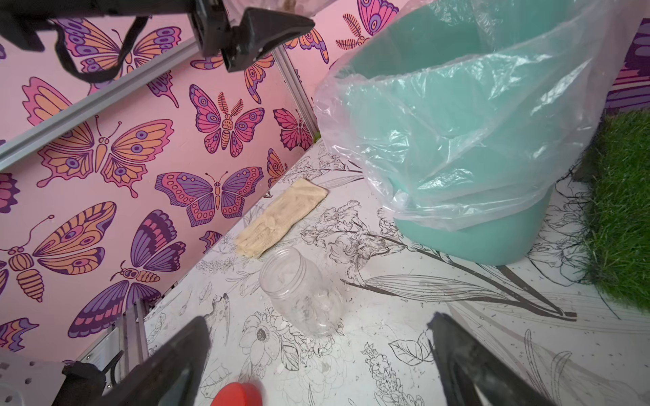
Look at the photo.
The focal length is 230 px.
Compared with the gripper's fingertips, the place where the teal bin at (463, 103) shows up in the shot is higher.
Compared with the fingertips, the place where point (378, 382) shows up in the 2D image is lower.
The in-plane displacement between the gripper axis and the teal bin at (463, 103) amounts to 10 centimeters to the right and 7 centimeters up.
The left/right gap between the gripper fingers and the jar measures 2 centimeters to the left.
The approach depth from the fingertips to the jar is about 14 centimeters.
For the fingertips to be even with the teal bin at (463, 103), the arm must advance 11 centimeters.
